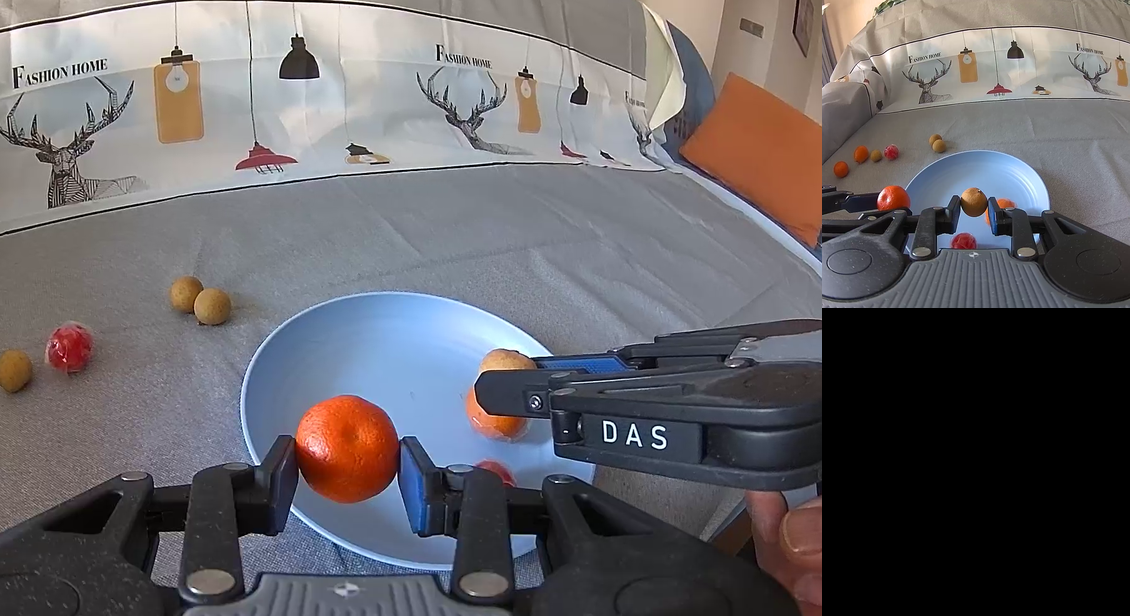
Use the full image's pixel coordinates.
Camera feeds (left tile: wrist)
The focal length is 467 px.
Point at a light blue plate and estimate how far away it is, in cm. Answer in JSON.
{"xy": [376, 349], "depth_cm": 30.7}
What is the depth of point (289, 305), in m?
0.348
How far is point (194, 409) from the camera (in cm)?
26.0
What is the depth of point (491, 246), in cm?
45.8
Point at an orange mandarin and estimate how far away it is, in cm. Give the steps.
Position in the image: (348, 448)
Edge pixels: (344, 395), (350, 504)
Apparent size = sqrt((350 - 344)^2 + (504 - 395)^2) = 109 px
Physical size ≈ 3.5 cm
Depth = focal length * physical size / apparent size = 467 * 3.5 / 109 = 15.0 cm
